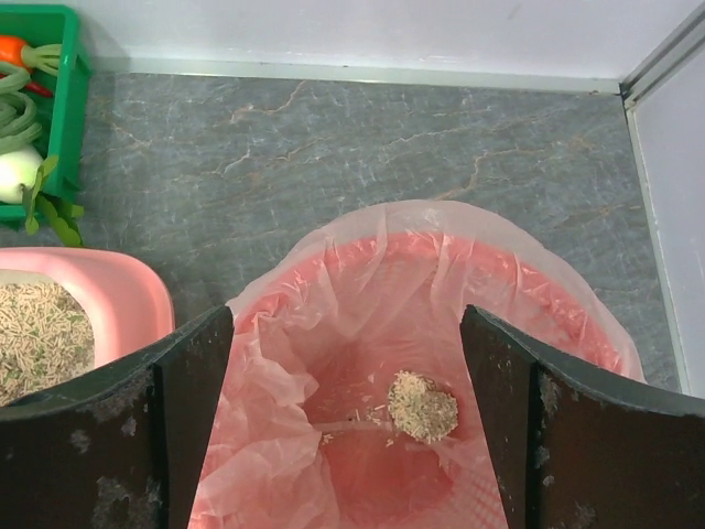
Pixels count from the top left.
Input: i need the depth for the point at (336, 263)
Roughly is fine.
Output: About 24 cm.
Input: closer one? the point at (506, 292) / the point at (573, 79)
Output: The point at (506, 292).
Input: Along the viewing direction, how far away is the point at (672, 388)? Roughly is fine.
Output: About 47 cm.
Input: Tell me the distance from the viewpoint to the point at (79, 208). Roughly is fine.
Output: About 39 cm.
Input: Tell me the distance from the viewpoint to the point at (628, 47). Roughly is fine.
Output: About 54 cm.
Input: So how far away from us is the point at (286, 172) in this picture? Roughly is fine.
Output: About 50 cm.
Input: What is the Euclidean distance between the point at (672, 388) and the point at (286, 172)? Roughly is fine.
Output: About 49 cm.
